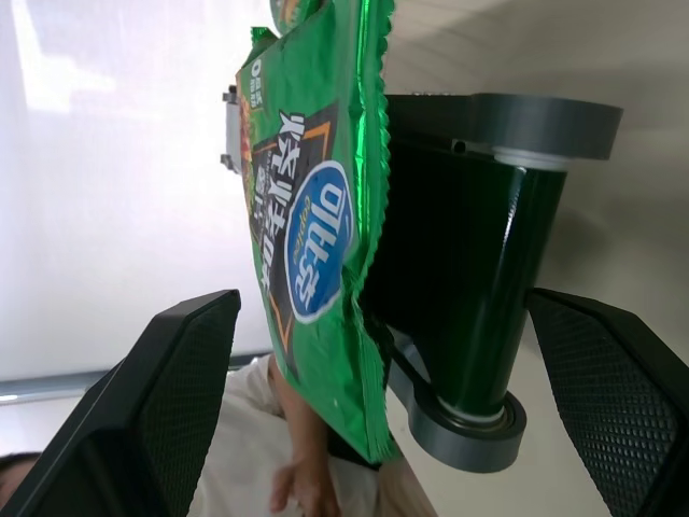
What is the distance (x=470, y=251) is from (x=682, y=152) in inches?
3.36

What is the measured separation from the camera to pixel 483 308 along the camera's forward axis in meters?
0.101

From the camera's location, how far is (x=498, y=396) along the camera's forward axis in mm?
109

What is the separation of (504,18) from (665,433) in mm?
200

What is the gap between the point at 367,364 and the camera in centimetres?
10.4

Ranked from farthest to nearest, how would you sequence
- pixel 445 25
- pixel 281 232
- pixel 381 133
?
pixel 445 25 > pixel 281 232 > pixel 381 133

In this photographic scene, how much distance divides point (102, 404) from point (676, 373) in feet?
0.282

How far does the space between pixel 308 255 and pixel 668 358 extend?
0.082 metres

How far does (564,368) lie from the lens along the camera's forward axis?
87 millimetres

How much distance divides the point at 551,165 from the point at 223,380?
8.5cm

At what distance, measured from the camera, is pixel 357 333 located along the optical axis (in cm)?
10.2

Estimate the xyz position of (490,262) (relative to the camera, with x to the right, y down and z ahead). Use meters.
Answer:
(0.034, 0.000, 0.097)

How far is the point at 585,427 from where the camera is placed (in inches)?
3.14

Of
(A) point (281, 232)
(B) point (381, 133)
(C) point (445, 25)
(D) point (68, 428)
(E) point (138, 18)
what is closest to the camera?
(D) point (68, 428)

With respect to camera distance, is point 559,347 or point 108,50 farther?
point 108,50

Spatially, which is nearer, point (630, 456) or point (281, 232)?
point (630, 456)

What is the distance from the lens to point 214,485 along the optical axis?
66.2cm

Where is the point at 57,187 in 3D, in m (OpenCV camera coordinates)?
(-0.569, -0.148, 0.832)

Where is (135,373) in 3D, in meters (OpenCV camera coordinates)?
(-0.032, 0.017, 0.065)

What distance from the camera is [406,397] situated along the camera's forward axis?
0.398ft

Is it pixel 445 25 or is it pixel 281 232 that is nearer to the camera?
pixel 281 232

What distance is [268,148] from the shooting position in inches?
6.30

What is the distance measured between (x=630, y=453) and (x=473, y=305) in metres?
0.043
